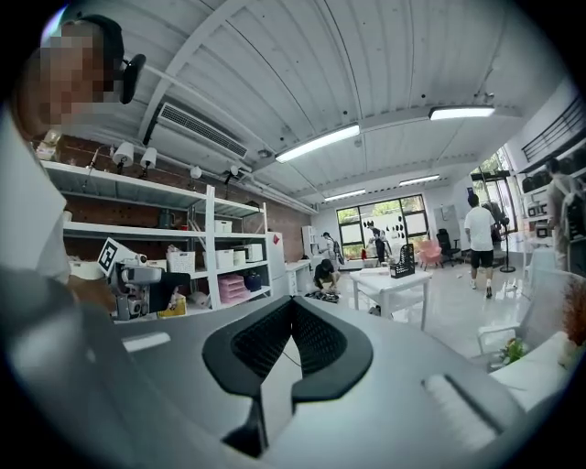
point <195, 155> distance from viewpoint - 1.6 m
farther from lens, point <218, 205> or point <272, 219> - Point <272, 219>
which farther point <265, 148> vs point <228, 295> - Point <265, 148>
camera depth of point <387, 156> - 2.6 m
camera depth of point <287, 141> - 2.1 m
